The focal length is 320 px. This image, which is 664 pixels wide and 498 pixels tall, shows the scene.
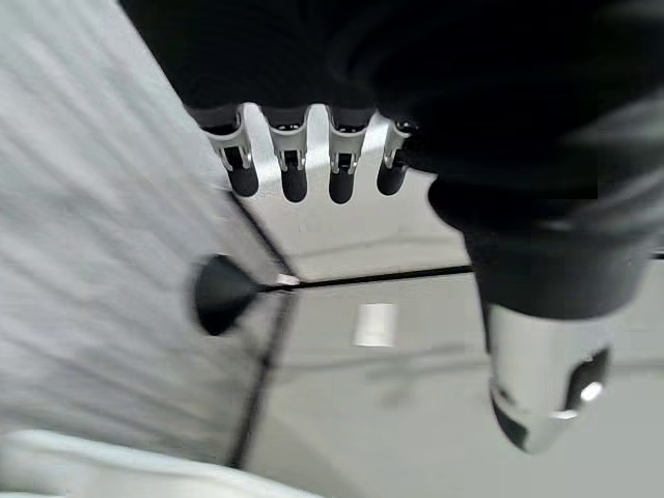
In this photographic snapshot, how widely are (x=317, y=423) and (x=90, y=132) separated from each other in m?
0.890

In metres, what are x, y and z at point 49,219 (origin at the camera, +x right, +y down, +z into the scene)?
(-0.500, -0.083, 0.560)

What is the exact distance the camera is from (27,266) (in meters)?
0.526

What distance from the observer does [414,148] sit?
63mm

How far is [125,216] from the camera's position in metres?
0.682

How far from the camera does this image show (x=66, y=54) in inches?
23.73

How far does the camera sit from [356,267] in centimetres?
128.5

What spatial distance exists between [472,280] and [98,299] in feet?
3.233

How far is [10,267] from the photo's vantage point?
0.506m

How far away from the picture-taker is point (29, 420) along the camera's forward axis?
0.513 meters

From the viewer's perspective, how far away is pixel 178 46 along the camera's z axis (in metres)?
0.065

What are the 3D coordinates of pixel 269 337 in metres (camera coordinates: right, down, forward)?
(-0.234, 0.236, 1.087)

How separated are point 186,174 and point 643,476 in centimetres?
118.8

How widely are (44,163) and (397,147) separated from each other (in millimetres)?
700

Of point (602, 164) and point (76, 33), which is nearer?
point (602, 164)

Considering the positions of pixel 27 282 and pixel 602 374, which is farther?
pixel 27 282

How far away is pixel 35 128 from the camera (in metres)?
0.551

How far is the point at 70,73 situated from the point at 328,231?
2.488 ft

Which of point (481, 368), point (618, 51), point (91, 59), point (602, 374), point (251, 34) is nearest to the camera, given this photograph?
point (618, 51)

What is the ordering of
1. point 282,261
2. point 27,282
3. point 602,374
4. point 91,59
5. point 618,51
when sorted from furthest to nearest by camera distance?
point 282,261
point 91,59
point 27,282
point 602,374
point 618,51

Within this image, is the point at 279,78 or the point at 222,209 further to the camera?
the point at 222,209

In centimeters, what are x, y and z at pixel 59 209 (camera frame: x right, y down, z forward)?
(-49.4, -10.3, 57.5)

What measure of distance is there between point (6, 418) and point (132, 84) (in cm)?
67.7
